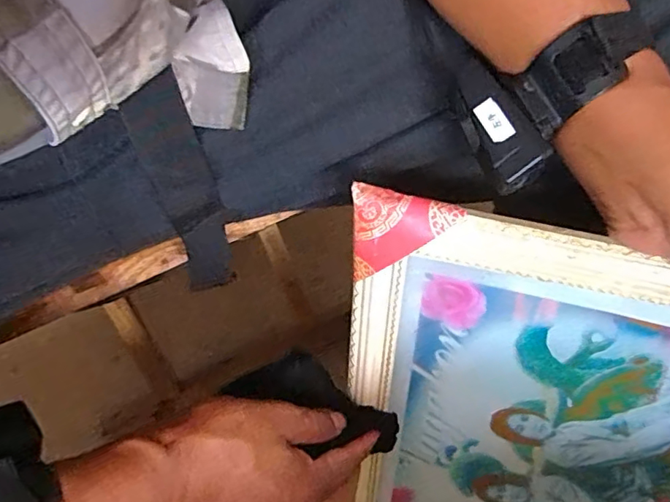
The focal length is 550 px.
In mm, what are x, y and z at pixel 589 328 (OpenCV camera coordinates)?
(166, 50, 332)

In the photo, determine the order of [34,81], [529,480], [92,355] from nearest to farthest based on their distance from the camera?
[34,81] → [529,480] → [92,355]

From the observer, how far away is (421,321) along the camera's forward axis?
37.9 centimetres

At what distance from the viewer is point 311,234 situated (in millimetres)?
681

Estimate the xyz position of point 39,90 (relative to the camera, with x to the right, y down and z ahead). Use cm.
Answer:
(-10.2, -5.6, 21.8)

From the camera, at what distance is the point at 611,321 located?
0.322 meters

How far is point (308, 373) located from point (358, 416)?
51 mm

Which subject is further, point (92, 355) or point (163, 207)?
point (92, 355)

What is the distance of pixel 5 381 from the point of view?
0.736 metres

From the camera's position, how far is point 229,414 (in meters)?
0.329

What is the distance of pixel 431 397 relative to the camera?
0.421 m

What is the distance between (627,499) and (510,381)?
16.5cm

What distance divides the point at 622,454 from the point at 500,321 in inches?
6.39

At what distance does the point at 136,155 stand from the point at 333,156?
109 mm

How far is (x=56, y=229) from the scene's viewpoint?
0.336 metres

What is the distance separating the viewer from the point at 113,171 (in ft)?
1.053

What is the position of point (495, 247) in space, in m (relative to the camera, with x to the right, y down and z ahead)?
(0.093, -0.002, 0.306)

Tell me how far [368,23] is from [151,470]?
28.1 centimetres

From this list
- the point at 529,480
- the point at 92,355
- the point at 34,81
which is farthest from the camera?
the point at 92,355

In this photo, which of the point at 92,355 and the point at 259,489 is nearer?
the point at 259,489

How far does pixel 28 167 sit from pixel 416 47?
0.714 feet

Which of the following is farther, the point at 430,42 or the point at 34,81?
the point at 430,42

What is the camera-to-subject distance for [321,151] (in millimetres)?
350
